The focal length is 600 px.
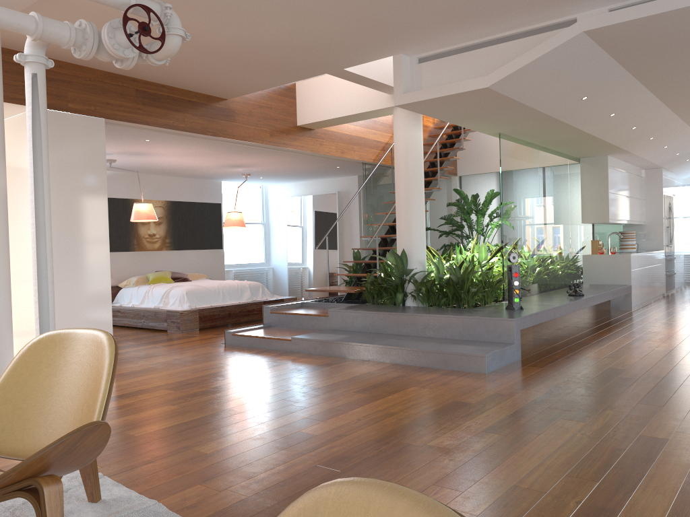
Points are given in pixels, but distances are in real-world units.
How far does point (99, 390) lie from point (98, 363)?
0.13m

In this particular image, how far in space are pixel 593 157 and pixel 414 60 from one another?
4.73 metres

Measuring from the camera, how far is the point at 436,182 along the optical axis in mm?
9033

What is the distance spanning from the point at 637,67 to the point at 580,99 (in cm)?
58

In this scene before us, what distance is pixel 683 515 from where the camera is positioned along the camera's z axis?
2217 mm

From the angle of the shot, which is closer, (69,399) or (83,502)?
(69,399)

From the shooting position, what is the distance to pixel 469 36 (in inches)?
190

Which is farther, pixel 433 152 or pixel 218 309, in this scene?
pixel 433 152

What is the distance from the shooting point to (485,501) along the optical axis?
7.82 feet

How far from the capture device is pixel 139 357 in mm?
5980

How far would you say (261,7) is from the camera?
4113 mm

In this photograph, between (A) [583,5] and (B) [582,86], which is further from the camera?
(B) [582,86]

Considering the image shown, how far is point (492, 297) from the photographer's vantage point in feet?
21.5

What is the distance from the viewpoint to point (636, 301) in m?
8.82

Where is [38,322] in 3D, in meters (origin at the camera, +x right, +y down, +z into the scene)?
(-1.71, 0.36, 3.33)

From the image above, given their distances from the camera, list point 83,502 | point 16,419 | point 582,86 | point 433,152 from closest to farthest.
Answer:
point 16,419, point 83,502, point 582,86, point 433,152

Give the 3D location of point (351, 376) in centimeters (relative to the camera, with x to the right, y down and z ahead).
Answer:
(5, 94, 477)

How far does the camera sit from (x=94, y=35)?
3326 millimetres

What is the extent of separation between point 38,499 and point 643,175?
1104 centimetres

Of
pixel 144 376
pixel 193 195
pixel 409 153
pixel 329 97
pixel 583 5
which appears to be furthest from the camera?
pixel 193 195

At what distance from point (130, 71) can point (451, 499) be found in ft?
15.4

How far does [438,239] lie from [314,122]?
405cm

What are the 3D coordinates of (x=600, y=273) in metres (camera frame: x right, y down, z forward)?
(3.79, 0.22, 8.85)
